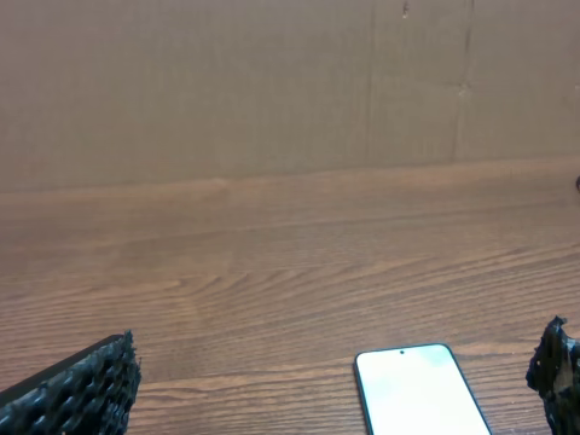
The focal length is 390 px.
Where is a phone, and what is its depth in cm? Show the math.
Position in the image: (418, 400)
Edge pixels: (360, 389), (469, 389)
Size in the image = 469 - 360 = 109 px
Real size ≈ 7.5 cm
Distance = focal length × real size / size in the image = 390 × 7.5 / 109 = 26.8 cm
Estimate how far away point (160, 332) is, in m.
0.331
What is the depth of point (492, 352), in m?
0.308
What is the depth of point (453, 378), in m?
0.277
